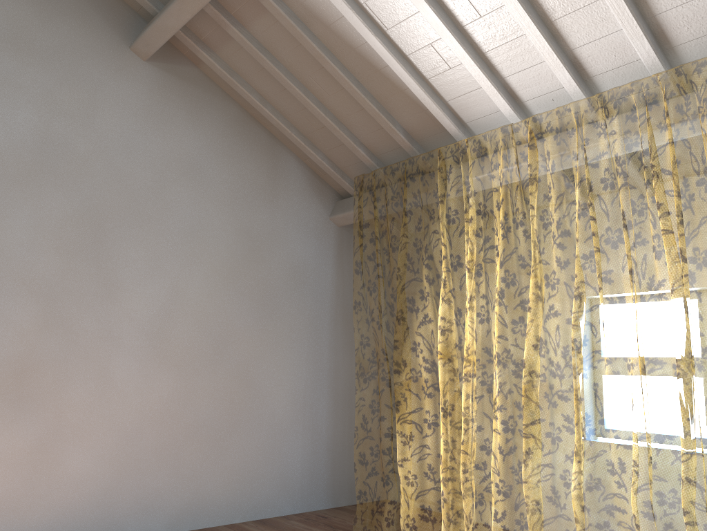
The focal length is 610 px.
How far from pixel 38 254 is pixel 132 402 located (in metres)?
1.10

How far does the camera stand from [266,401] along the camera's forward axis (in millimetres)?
4623

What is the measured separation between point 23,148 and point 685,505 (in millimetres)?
16487

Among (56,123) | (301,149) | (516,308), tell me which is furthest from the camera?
(516,308)

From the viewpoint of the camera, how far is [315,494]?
4818mm

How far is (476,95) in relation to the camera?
12.4 ft

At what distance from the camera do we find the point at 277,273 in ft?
15.8

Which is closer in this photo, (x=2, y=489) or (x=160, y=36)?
(x=2, y=489)

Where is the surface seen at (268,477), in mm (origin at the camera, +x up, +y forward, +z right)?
(-1578, 4565, -631)

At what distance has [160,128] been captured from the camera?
4.32 meters

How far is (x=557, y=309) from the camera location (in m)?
12.0

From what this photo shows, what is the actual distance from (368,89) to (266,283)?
65.2 inches

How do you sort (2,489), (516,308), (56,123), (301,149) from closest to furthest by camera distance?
(2,489)
(56,123)
(301,149)
(516,308)

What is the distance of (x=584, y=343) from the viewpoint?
11605mm

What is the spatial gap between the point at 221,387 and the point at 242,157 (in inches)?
68.5

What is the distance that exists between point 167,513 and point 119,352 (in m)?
1.11

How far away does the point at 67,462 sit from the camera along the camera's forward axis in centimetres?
369

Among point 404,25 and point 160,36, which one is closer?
point 404,25

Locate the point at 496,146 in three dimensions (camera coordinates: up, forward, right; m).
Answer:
(2.55, 13.17, 3.07)

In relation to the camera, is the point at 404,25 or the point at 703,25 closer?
the point at 703,25

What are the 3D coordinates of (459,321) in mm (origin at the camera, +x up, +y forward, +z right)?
(-1280, 13930, 2411)

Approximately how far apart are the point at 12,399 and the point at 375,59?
2.96 m

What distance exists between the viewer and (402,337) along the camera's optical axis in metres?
22.4
